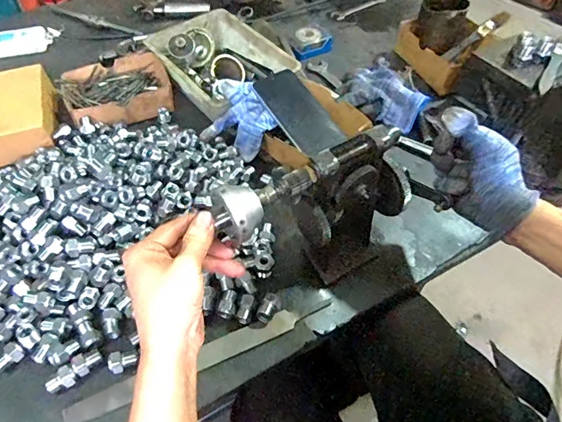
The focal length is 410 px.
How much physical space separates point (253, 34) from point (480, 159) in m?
0.48

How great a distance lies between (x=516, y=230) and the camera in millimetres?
423

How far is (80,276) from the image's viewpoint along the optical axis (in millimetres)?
455

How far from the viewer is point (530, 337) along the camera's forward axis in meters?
1.06

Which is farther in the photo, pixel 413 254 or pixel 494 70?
pixel 494 70

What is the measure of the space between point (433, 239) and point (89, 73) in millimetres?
613

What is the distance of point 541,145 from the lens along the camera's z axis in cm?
60.2

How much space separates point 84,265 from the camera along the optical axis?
0.46m

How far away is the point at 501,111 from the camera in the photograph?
631mm

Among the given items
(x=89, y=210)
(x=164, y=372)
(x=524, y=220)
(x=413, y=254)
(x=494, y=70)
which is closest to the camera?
(x=164, y=372)

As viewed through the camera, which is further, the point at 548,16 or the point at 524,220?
the point at 548,16

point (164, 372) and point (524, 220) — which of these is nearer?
point (164, 372)

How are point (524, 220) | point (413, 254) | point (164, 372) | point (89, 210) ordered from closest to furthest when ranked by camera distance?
1. point (164, 372)
2. point (524, 220)
3. point (89, 210)
4. point (413, 254)

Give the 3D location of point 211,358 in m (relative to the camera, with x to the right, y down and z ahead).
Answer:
(-0.074, 0.157, 0.430)

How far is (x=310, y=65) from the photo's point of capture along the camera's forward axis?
788 millimetres

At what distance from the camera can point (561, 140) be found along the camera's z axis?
1.905 feet

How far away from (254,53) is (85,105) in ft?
1.03

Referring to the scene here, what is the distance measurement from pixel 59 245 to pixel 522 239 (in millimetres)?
489

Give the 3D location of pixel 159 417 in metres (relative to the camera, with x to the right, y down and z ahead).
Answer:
(-0.079, 0.135, 0.260)

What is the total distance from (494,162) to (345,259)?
19.1 centimetres

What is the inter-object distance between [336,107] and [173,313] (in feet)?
1.50

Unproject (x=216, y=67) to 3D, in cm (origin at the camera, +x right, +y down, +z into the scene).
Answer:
(-11.0, -24.3, 68.3)

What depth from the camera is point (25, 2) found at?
197.2 cm
